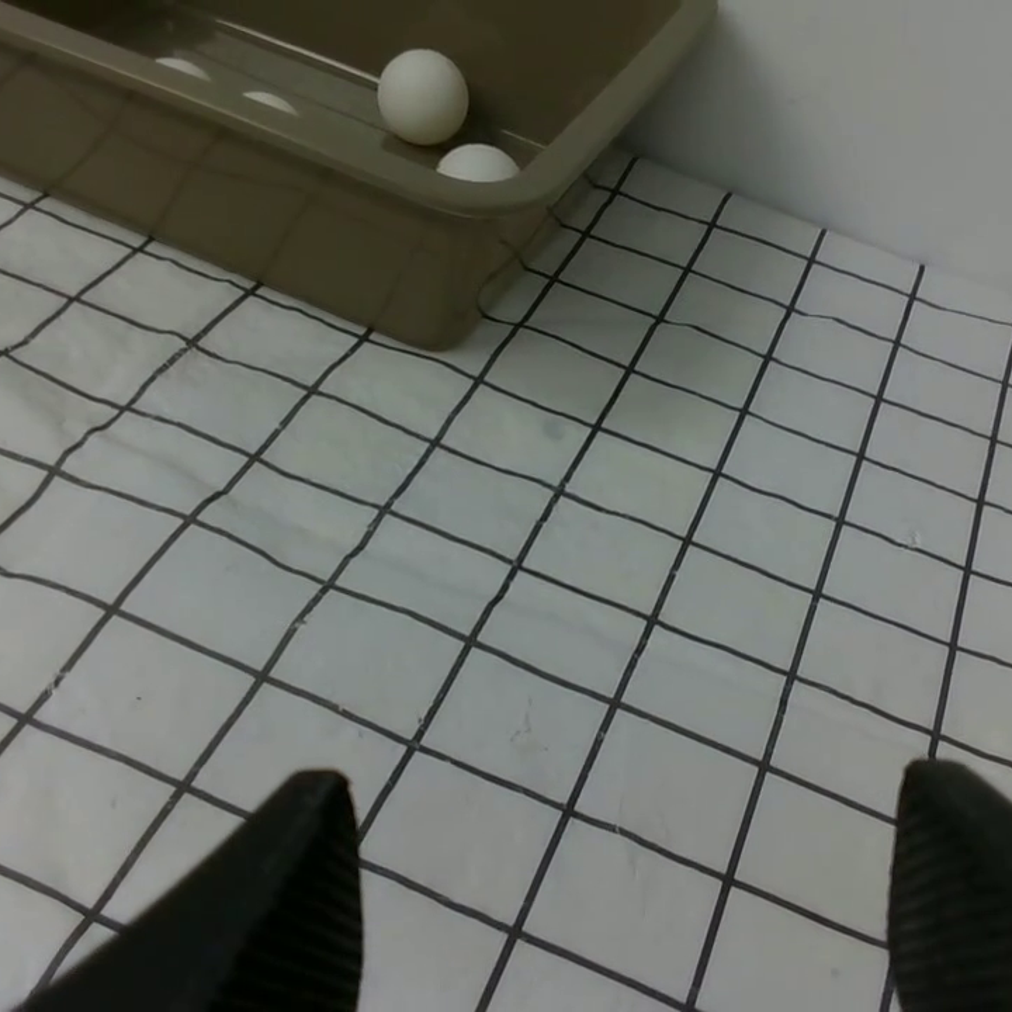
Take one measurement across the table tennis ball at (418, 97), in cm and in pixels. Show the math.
Physical size ≈ 4.0 cm
Edges: (377, 97), (467, 97)
Size in pixels = 467 - 377 = 90 px
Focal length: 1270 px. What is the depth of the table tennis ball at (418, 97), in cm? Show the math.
Depth = focal length * physical size / size in pixels = 1270 * 4.0 / 90 = 56.4 cm
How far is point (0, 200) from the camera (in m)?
0.497
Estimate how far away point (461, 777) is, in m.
0.357
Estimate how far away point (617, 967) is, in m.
0.327
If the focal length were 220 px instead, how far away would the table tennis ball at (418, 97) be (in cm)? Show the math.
Depth = focal length * physical size / size in pixels = 220 * 4.0 / 90 = 9.8 cm
